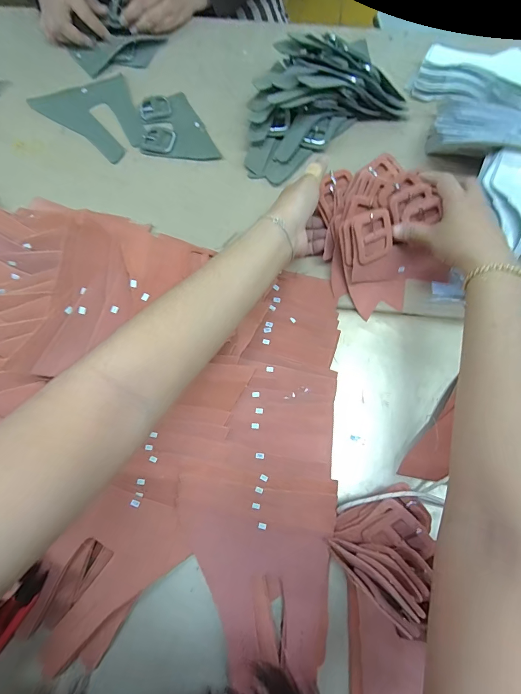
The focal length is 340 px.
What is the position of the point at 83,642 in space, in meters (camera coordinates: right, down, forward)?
(-0.170, 0.284, 0.330)

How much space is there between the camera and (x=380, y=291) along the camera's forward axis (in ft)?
1.406

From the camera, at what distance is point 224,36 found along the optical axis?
0.577 meters

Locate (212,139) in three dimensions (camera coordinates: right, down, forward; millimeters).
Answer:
(-72, -312, 515)

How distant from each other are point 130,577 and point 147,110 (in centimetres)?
62.6

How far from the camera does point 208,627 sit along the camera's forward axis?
338 millimetres

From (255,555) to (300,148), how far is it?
0.520 meters

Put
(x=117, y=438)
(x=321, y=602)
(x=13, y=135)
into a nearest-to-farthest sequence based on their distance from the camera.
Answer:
(x=117, y=438)
(x=321, y=602)
(x=13, y=135)

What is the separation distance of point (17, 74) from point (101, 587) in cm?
74.8

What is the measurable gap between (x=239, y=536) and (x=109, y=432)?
0.204 metres

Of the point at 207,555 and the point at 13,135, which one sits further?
the point at 13,135

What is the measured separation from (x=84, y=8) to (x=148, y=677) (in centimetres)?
90.1

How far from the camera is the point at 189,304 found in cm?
26.7

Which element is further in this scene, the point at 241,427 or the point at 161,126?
the point at 161,126

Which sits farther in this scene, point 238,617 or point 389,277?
point 389,277

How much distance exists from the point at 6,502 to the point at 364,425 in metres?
0.335

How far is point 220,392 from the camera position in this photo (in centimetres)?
37.5

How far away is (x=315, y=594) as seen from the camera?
331 mm

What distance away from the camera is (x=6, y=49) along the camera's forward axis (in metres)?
0.566

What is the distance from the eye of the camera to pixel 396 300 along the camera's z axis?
0.430 m

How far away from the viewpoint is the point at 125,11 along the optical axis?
0.547m

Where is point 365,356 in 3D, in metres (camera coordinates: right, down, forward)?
(0.128, 0.012, 0.416)

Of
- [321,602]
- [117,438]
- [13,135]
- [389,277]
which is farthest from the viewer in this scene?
[13,135]
